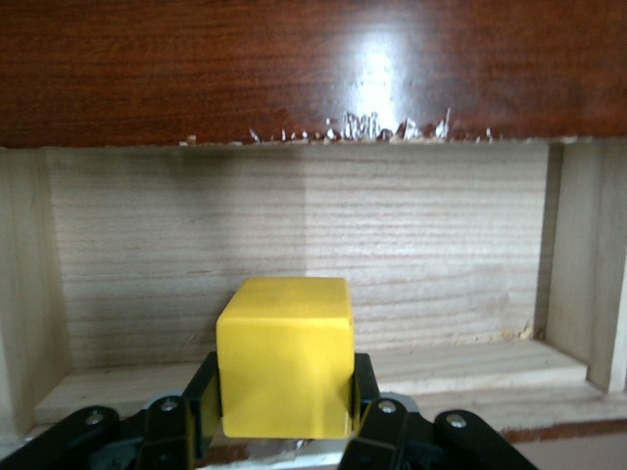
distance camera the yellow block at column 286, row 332 Approx. 0.138 metres.
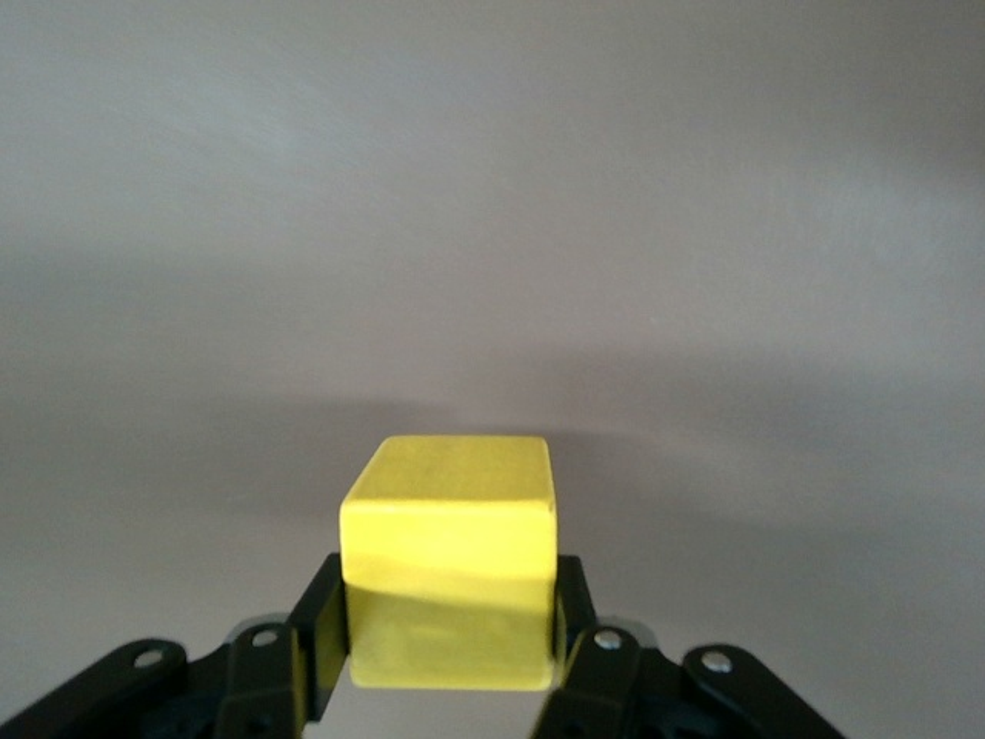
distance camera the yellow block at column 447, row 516 Approx. 0.137 metres.
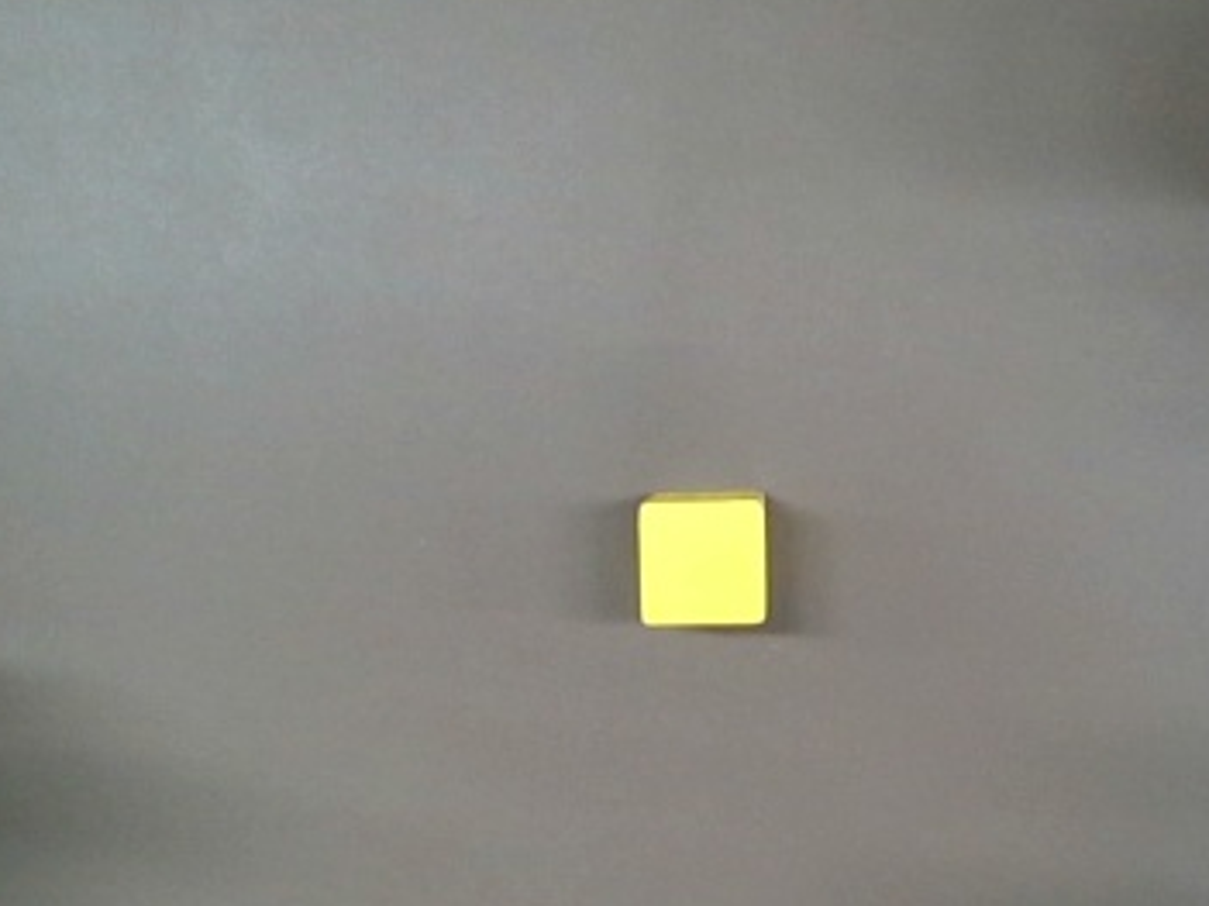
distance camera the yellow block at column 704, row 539 Approx. 0.531 metres.
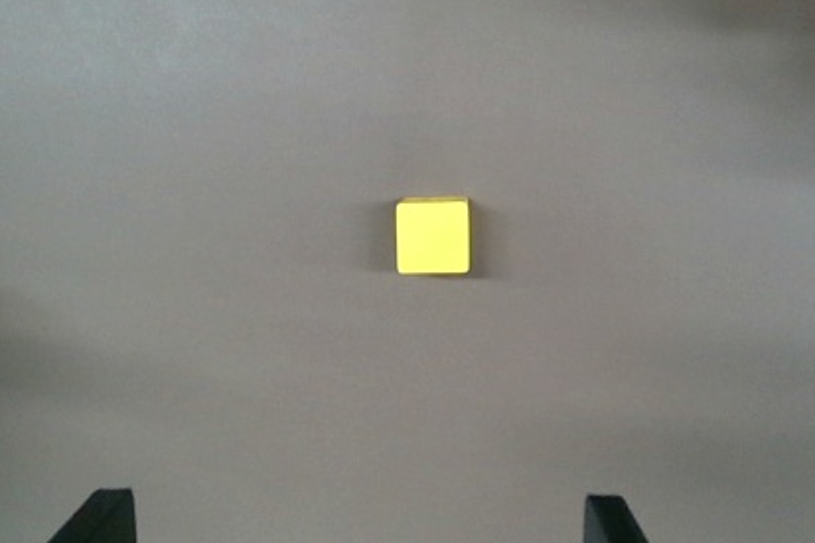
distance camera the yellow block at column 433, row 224 Approx. 0.531 metres.
